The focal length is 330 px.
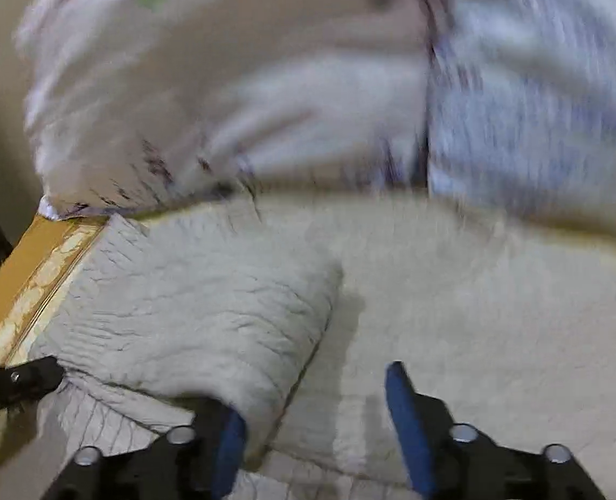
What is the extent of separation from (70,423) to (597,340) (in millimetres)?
322

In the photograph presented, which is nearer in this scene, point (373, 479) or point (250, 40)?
point (373, 479)

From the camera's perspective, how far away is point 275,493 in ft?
0.38

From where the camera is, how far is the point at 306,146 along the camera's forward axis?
0.24m

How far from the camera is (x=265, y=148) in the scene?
0.813 feet

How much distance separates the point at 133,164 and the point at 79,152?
70 mm

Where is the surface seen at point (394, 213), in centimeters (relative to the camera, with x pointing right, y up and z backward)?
(6.4, 2.8, -24.0)

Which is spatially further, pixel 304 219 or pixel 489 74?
pixel 304 219

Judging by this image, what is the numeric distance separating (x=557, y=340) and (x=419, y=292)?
0.09 meters

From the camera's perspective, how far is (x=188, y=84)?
0.23 metres

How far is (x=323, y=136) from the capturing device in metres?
0.23

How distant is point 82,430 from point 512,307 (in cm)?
27.2

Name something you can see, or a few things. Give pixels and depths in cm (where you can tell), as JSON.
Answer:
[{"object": "sweater", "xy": [459, 317], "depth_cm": 16.1}, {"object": "folded sleeve", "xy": [195, 311]}]

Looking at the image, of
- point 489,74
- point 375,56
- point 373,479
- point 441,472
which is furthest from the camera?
point 375,56

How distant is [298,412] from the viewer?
13.5cm

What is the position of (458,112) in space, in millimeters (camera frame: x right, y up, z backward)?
(102, 98, -197)

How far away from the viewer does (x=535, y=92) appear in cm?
15.8

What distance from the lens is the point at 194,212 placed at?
296 mm
